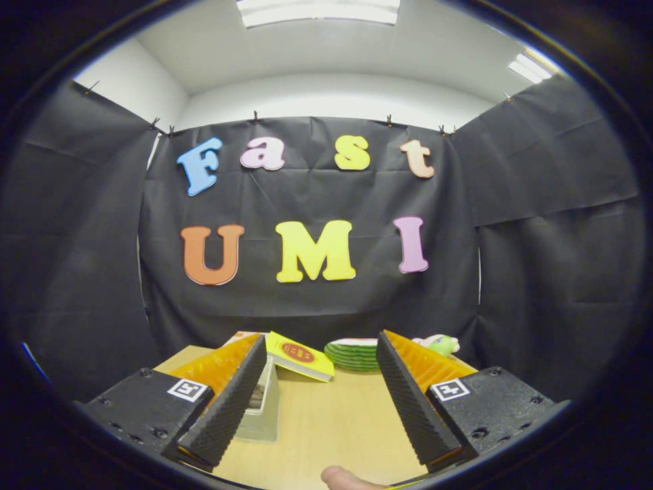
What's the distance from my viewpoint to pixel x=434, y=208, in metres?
roughly 1.020 metres
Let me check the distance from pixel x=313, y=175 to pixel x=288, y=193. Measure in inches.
roughly 6.6 inches
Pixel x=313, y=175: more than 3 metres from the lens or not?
nope
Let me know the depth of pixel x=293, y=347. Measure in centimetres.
roughly 70.4 centimetres
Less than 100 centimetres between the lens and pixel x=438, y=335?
yep
